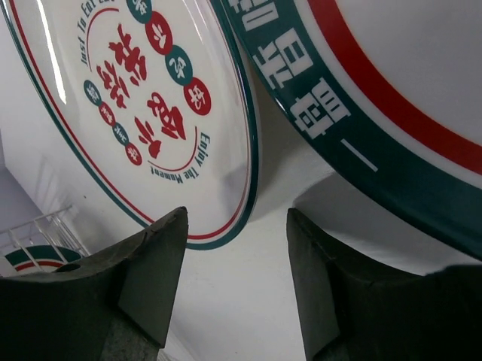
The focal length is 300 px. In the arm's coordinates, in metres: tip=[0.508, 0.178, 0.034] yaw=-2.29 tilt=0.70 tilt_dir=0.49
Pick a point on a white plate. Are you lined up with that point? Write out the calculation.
White plate: pixel (141, 80)
Where the gripper would land if lowered vertically: (236, 215)
Offset right in the image ≈ -0.076 m
Offset up in the image ≈ 0.050 m
Image right, in the arm's axes = (cos(yaw), sin(yaw)) = (cos(-2.29), sin(-2.29)) = (-0.659, -0.752)
Image up, in the arm's axes = (-sin(yaw), cos(yaw)) = (0.752, -0.659)
Move = offset right · image right + offset up · image up = -0.076 · (-0.659, -0.752) + 0.050 · (0.752, -0.659) = (0.088, 0.024) m
New position = tip + move = (0.508, 0.178) + (0.088, 0.024) = (0.596, 0.202) m
Distance to move = √(0.088² + 0.024²) = 0.091 m
Lined up (within 0.02 m)? 0.091 ≥ 0.02, so no
